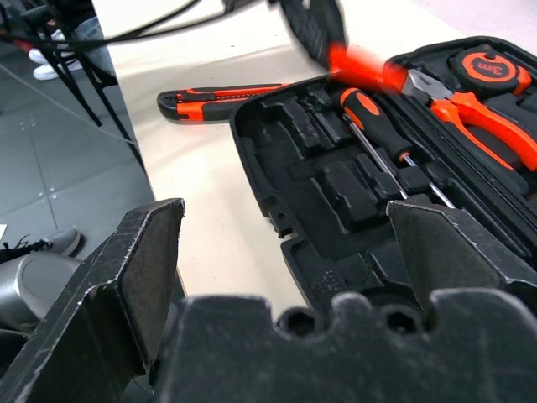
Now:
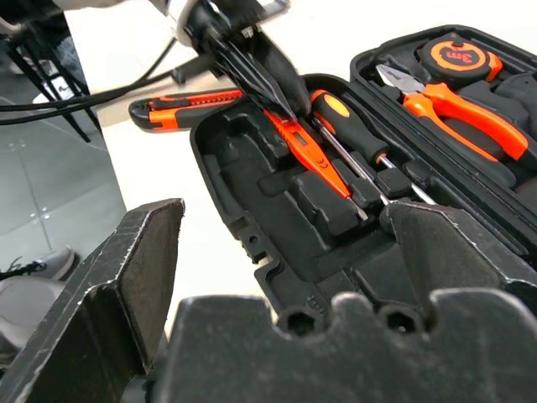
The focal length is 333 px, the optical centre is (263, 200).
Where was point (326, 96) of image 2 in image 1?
[359, 94]
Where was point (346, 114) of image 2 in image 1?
[376, 113]
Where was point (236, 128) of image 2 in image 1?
[271, 115]
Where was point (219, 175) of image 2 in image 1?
[254, 156]
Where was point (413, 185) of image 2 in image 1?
[431, 183]
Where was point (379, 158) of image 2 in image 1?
[402, 156]
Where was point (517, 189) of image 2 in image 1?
[528, 197]
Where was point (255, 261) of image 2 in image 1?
[281, 236]
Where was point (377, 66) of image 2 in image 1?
[410, 71]
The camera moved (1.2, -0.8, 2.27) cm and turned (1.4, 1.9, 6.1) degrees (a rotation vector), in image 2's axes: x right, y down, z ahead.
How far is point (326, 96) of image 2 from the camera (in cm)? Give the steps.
Same point in image 1: (359, 94)
Lens distortion: small
Without the rotation = (359, 94) rotated by (-1.4, -1.9, -6.1) degrees = (335, 95)
Shift in x = 335 - 326 = 9 px, too small to triangulate
Depth by eye: about 27.1 cm
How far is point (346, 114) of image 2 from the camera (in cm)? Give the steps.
Same point in image 1: (376, 113)
Lens distortion: small
Without the rotation = (376, 113) rotated by (-1.4, -1.9, -6.1) degrees = (354, 112)
Shift in x = 354 - 346 = 8 px, too small to triangulate
Depth by eye: about 25.7 cm
